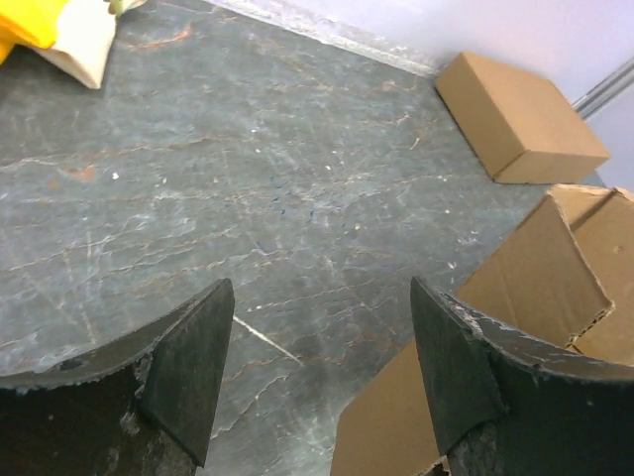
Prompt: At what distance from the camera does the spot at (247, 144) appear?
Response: It's 34.8 centimetres away.

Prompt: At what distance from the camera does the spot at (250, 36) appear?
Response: It's 43.8 centimetres away.

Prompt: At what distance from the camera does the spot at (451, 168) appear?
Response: It's 49.3 centimetres away.

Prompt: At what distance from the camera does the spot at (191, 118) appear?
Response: It's 33.4 centimetres away.

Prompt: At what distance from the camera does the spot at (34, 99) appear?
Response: It's 27.5 centimetres away.

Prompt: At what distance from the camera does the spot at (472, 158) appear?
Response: It's 53.2 centimetres away.

